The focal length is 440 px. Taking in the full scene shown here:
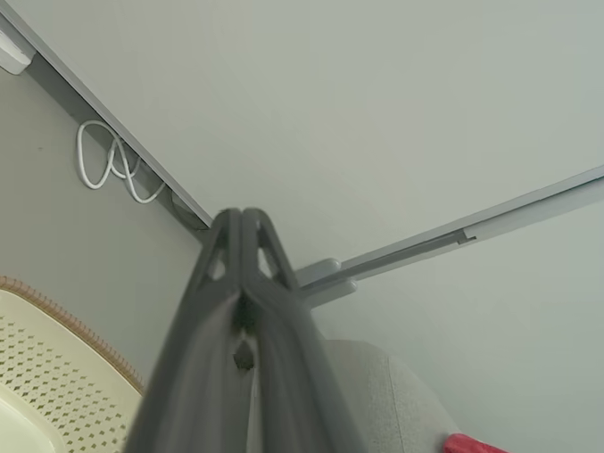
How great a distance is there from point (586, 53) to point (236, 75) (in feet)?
1.704

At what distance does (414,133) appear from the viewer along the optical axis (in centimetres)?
74.3

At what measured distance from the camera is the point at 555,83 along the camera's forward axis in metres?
0.684

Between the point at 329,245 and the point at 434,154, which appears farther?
the point at 329,245

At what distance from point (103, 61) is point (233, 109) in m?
0.223

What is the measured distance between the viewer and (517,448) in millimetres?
1483

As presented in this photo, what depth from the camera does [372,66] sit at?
0.663 metres

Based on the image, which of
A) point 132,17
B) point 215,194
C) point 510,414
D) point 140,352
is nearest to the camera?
point 132,17

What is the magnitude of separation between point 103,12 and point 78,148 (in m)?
0.240

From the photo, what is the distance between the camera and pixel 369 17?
2.011 ft

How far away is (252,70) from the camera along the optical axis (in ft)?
2.177

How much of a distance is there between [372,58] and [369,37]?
33 mm

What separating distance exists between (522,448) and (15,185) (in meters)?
1.608

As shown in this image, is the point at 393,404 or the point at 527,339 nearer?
the point at 393,404

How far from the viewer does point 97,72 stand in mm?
661

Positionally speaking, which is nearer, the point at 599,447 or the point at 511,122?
the point at 511,122

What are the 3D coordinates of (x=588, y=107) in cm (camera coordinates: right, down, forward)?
(45.0, -18.9, 71.2)

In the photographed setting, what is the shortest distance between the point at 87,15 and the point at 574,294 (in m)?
1.088

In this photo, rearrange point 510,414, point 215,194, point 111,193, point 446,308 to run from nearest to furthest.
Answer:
point 111,193, point 215,194, point 446,308, point 510,414

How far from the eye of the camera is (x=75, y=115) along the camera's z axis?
2.426 feet

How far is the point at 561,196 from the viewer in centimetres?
83.6

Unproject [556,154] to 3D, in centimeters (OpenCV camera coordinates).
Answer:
(42.9, -12.3, 77.1)

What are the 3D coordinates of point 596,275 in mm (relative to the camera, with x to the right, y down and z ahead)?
(603, 98, 959)
